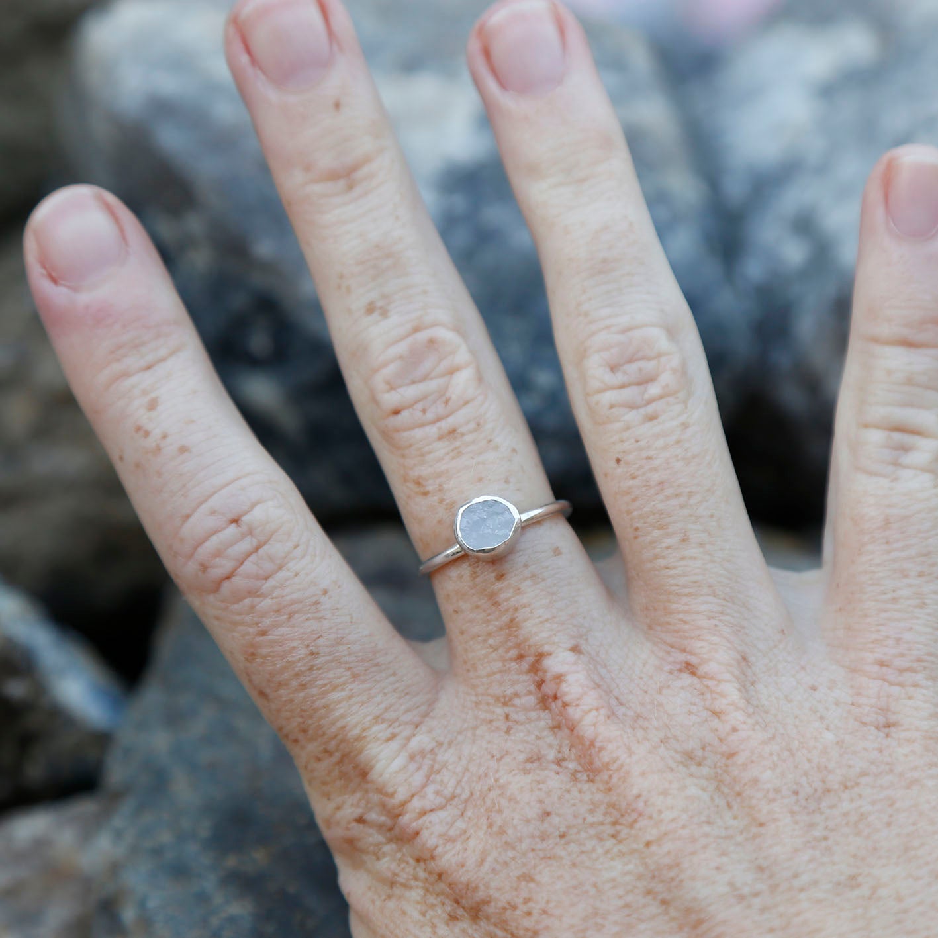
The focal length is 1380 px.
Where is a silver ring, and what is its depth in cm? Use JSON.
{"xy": [490, 529], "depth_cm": 16.5}
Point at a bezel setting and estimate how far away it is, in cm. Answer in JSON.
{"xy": [501, 533], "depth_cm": 16.4}
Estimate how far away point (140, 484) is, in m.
0.172
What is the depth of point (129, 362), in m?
0.173
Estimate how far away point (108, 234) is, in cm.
17.3
